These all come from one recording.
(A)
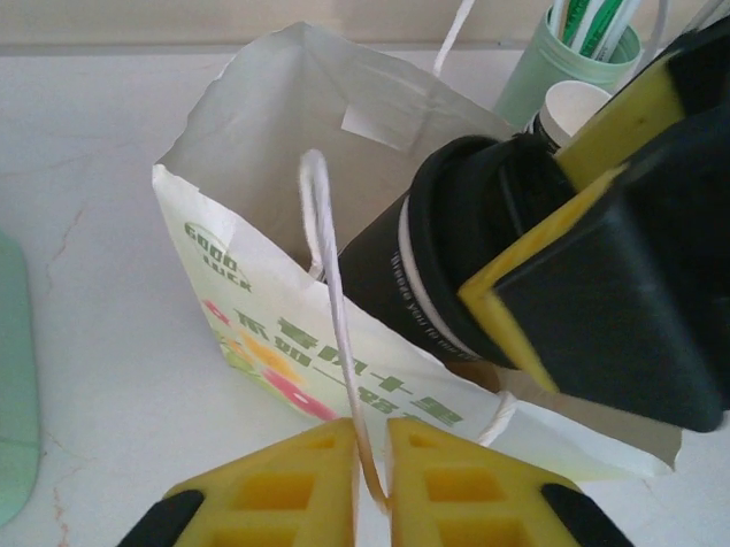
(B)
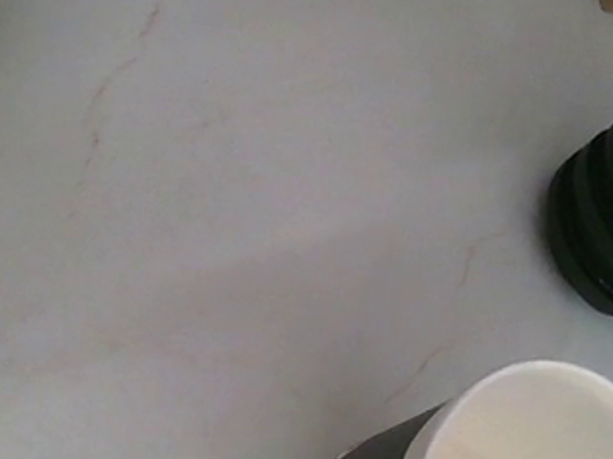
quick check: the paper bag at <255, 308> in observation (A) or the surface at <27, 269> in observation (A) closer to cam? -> The paper bag at <255, 308> in observation (A), by the look of it.
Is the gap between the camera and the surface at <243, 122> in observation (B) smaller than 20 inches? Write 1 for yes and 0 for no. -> 1
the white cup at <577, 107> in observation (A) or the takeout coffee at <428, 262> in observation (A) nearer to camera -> The takeout coffee is nearer.
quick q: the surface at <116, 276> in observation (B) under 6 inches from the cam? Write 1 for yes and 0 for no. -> 0
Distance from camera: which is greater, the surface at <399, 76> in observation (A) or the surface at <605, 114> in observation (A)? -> The surface at <399, 76> in observation (A), I'd say.
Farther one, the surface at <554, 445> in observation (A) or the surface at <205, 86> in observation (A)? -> Probably the surface at <205, 86> in observation (A).
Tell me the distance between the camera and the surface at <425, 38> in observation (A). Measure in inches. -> The depth is 26.4 inches.
